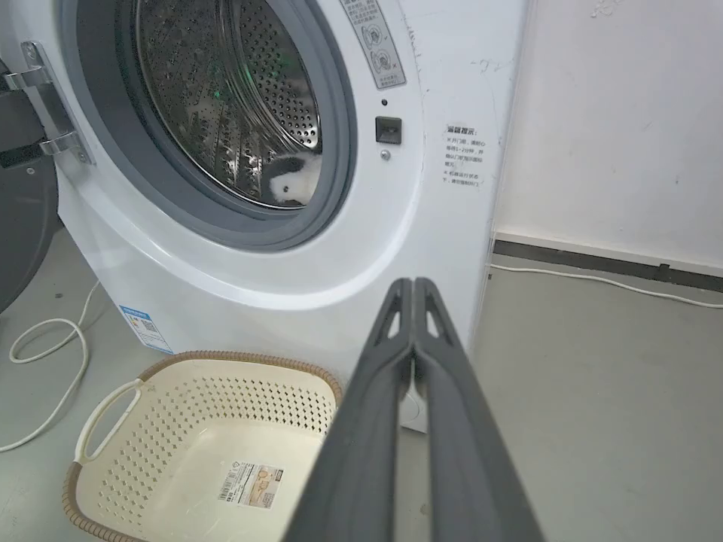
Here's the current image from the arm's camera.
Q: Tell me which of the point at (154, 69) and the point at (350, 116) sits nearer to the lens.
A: Going with the point at (350, 116).
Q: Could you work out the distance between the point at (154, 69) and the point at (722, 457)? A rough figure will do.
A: It comes to 989 mm.
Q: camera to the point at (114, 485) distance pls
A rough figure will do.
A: Depth: 494 mm.
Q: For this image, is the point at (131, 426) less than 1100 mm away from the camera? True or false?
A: True.
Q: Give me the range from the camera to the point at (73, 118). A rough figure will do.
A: Approximately 459 mm.
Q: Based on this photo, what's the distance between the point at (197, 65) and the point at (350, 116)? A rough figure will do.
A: That's roughly 297 mm.
